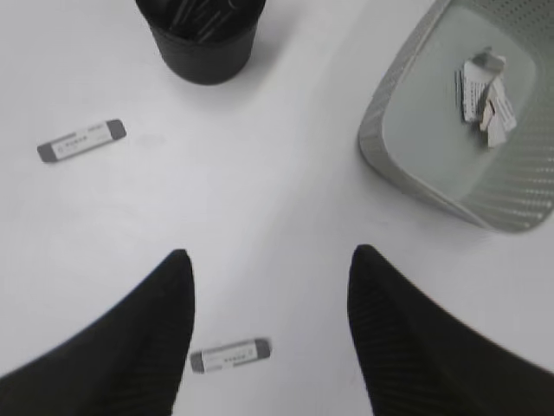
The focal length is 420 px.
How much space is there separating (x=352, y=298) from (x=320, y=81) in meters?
0.28

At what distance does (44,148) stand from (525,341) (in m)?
0.45

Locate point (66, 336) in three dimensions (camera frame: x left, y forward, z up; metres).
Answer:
(0.171, 0.344, -0.117)

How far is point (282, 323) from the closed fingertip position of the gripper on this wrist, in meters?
0.26

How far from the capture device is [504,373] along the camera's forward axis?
0.211 ft

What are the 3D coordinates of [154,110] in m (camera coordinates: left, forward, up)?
(0.103, 0.352, 0.067)

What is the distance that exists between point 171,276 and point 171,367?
0.02m

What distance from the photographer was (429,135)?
388 millimetres

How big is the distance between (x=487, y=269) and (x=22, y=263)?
1.310 ft

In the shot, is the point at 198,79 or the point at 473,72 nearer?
the point at 198,79

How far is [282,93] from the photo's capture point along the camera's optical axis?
367 mm

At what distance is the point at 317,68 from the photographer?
0.37 metres

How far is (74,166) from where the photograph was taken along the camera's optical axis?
1.125 ft

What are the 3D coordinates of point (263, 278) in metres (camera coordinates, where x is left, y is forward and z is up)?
(0.013, 0.366, -0.075)

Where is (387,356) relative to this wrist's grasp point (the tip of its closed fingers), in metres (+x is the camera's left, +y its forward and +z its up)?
(-0.024, -0.031, -0.009)

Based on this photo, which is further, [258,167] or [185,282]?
[258,167]

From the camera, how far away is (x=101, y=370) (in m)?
0.07

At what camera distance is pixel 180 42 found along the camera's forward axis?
0.871 feet

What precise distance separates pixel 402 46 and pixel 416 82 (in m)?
0.03

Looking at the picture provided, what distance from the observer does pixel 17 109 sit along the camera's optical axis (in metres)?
0.34

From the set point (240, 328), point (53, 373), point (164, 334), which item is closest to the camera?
point (53, 373)

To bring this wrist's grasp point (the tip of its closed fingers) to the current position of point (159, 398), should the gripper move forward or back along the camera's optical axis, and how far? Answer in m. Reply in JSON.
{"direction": "back", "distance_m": 0.034}

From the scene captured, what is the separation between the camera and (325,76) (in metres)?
0.37

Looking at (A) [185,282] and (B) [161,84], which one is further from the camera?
(B) [161,84]

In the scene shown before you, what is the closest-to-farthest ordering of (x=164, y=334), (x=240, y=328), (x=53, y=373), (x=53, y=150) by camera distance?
(x=53, y=373), (x=164, y=334), (x=53, y=150), (x=240, y=328)

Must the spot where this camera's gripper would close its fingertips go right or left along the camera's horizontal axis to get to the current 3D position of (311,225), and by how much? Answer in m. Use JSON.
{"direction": "right", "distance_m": 0.029}

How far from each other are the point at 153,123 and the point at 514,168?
309 mm
